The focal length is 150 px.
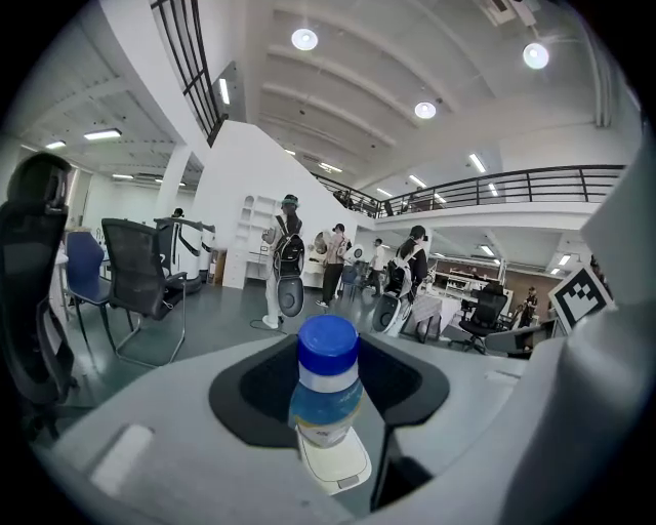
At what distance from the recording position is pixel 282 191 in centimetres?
328.5

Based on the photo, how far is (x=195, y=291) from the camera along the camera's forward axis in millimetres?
1992

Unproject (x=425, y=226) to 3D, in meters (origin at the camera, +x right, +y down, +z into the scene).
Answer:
(2.895, -0.977, 4.046)

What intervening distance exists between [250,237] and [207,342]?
2385 millimetres

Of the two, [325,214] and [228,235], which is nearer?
[228,235]

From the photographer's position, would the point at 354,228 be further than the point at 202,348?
Yes

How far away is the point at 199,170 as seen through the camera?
332.6 centimetres

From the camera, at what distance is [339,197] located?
613.9 centimetres

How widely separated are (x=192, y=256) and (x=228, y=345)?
1465 millimetres

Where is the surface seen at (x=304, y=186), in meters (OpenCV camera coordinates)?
(-0.522, -1.756, 3.494)

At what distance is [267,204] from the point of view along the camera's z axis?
3.153m

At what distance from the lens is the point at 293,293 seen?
169.5 cm

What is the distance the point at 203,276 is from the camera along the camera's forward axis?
242.9 cm

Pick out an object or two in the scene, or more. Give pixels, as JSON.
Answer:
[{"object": "bottle", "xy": [326, 386]}]

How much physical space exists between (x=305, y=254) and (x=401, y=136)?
6.125m

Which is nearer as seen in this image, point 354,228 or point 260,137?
point 260,137

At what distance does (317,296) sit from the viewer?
11.442ft

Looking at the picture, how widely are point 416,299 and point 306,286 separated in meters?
2.650
